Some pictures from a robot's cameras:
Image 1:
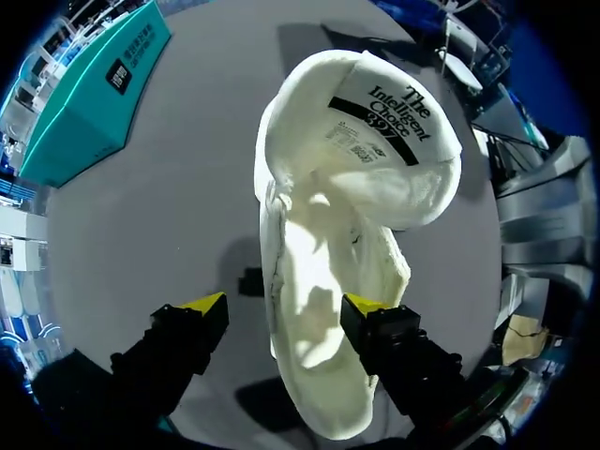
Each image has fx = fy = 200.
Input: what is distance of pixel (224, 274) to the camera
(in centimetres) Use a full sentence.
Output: Along the camera's viewing axis, pixel (224, 274) is 19.1 cm out.
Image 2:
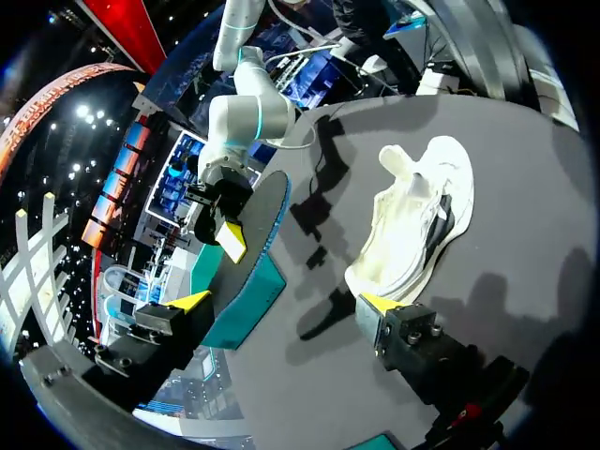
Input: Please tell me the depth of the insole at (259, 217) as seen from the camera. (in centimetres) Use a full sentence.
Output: The estimated depth of the insole at (259, 217) from the camera is 18.2 cm.
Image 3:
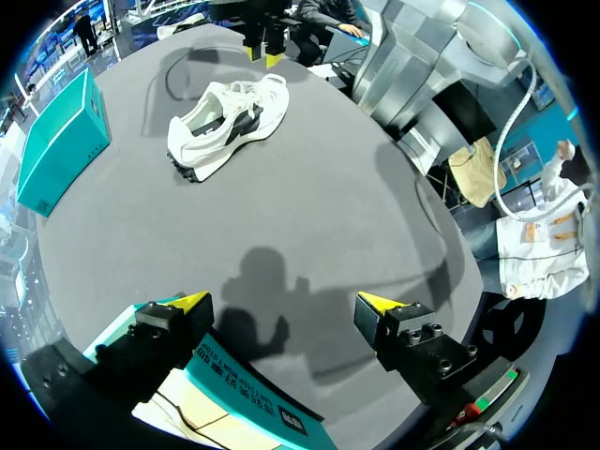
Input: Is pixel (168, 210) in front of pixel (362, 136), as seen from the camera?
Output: Yes
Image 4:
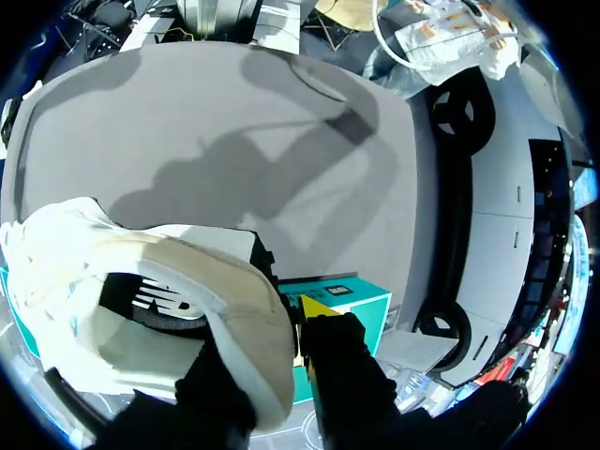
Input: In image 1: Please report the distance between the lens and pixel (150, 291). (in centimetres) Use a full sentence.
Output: Seen from the camera, pixel (150, 291) lies at a depth of 18.6 cm.
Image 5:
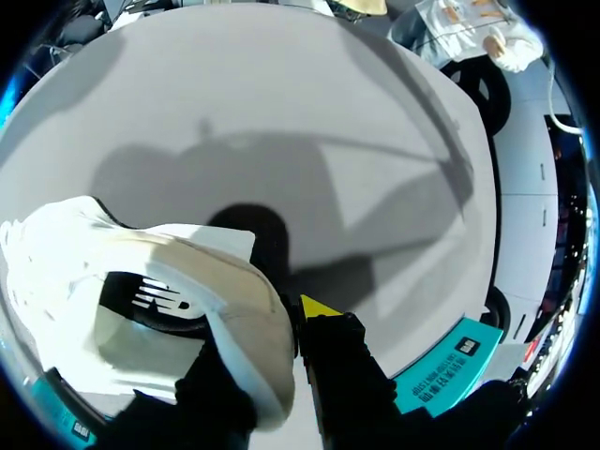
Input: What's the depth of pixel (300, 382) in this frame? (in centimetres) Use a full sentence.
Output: Seen from the camera, pixel (300, 382) lies at a depth of 18.4 cm.
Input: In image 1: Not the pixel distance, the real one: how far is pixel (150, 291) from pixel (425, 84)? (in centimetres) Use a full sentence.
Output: The estimated distance from pixel (425, 84) to pixel (150, 291) is 53.5 cm.
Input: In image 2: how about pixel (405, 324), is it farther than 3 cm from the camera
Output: Yes
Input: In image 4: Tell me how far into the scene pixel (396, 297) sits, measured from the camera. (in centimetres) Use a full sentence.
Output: The depth of pixel (396, 297) is 61.7 cm.
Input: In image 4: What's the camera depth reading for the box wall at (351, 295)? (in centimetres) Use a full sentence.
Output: The picture puts the box wall at (351, 295) at a depth of 39.4 cm.
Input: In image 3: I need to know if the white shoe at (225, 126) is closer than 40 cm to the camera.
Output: Yes
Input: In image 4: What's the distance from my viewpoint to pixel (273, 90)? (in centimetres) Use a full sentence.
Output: The range from the camera to pixel (273, 90) is 39.5 cm.
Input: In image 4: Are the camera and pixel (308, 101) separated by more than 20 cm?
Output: Yes
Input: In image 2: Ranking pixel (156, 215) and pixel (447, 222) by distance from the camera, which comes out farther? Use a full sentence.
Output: Between pixel (156, 215) and pixel (447, 222), the greater distance from the camera belongs to pixel (156, 215).
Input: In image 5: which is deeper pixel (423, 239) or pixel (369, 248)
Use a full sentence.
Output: Comparing pixel (369, 248) and pixel (423, 239), the more distant object is pixel (423, 239).
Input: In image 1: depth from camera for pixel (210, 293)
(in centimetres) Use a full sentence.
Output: The depth at pixel (210, 293) is 18.9 cm.
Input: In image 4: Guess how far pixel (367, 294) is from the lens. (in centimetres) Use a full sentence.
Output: Looking through the camera, pixel (367, 294) is about 39.4 cm away.
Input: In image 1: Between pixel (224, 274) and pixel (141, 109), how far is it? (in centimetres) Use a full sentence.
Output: The actual distance between pixel (141, 109) and pixel (224, 274) is close to 30.7 cm.
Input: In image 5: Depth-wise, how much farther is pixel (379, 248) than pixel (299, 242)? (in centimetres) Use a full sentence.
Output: The depth of pixel (379, 248) exceeds that of pixel (299, 242) by 3.0 cm.
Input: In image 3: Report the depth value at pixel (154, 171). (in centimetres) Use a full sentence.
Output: The picture puts pixel (154, 171) at a depth of 31.1 cm.
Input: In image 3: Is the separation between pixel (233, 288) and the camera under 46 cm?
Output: Yes
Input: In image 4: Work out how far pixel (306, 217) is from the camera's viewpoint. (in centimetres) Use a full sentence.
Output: Along the camera's viewing axis, pixel (306, 217) is 45.8 cm out.
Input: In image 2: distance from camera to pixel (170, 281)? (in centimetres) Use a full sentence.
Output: The depth at pixel (170, 281) is 390.0 cm.
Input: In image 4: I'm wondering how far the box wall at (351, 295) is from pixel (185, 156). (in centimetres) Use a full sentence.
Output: The Euclidean distance from pixel (185, 156) to the box wall at (351, 295) measures 45.6 cm.
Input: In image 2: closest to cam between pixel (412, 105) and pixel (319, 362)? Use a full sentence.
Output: From the camera's viewpoint, the closer of pixel (412, 105) and pixel (319, 362) is pixel (319, 362).
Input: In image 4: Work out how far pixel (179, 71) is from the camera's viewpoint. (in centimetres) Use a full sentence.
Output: The estimated depth of pixel (179, 71) from the camera is 30.5 cm.
